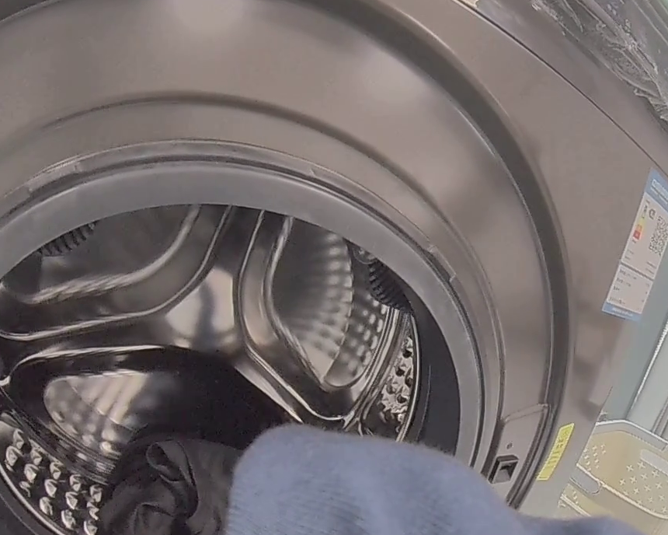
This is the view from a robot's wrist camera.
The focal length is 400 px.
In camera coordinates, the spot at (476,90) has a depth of 172 mm.
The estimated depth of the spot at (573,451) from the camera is 268 mm.
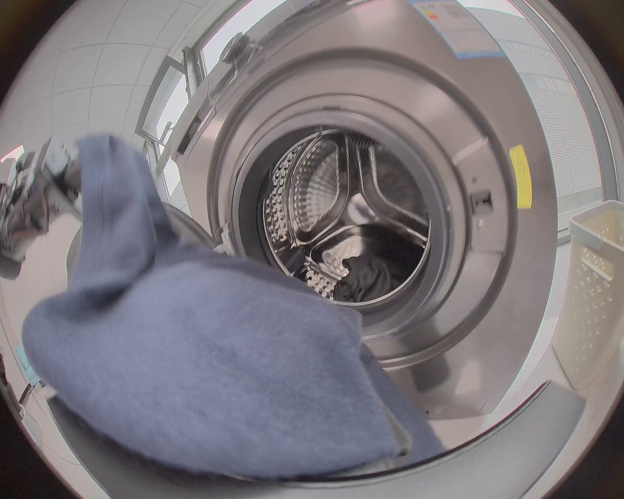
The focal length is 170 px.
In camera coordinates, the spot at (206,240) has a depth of 284 mm.
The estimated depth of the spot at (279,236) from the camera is 563 mm.
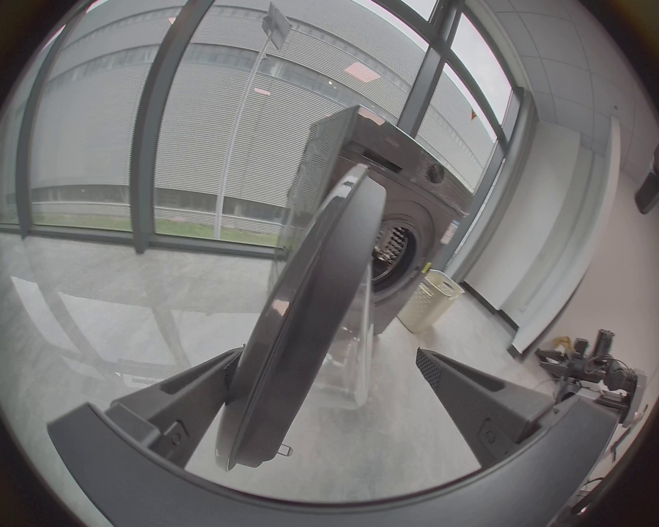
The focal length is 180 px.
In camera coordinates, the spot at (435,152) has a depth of 1163 mm.
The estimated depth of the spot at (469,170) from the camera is 1418 mm.
